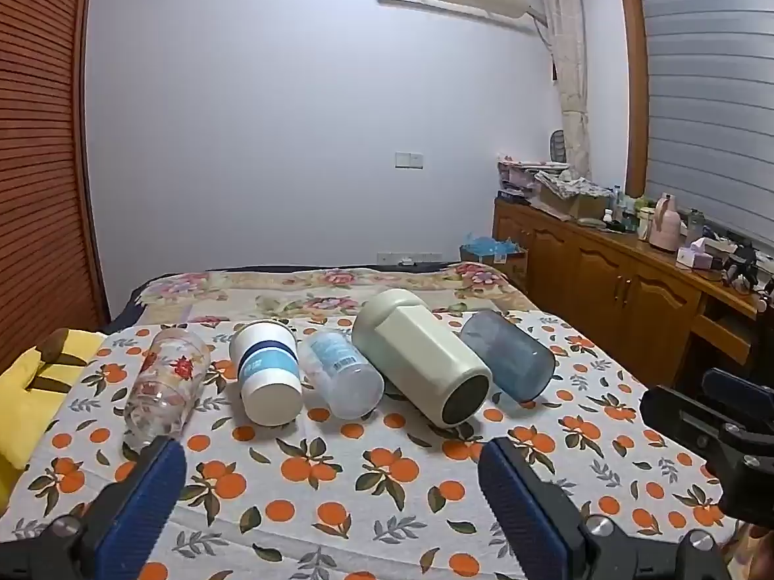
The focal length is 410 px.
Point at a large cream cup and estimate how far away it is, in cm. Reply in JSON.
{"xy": [426, 365], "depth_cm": 34.2}
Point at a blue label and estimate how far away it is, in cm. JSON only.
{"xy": [333, 352], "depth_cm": 37.2}
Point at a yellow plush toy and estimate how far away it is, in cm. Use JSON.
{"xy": [15, 414], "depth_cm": 43.9}
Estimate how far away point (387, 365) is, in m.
0.38
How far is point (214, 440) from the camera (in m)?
0.34
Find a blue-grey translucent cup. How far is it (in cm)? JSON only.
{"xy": [509, 363], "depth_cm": 38.3}
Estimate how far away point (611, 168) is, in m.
1.75
